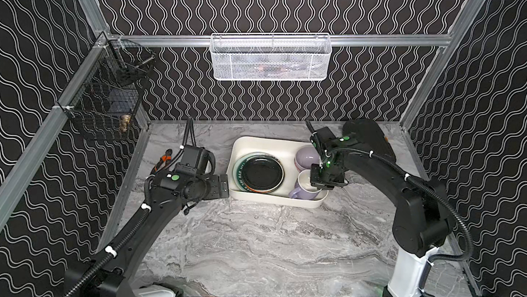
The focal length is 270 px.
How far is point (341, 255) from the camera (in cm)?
86.8
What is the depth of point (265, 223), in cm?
93.1
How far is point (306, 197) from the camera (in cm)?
91.1
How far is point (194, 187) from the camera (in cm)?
60.4
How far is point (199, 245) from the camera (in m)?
0.886
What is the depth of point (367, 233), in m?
0.912
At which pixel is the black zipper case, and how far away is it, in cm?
(373, 133), 111.0 cm
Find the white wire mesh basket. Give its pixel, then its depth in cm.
(304, 59), 96.3 cm
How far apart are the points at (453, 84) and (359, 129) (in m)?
0.346
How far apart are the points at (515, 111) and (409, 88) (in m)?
0.457
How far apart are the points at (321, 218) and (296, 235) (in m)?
0.112
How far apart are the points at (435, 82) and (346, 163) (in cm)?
69.5
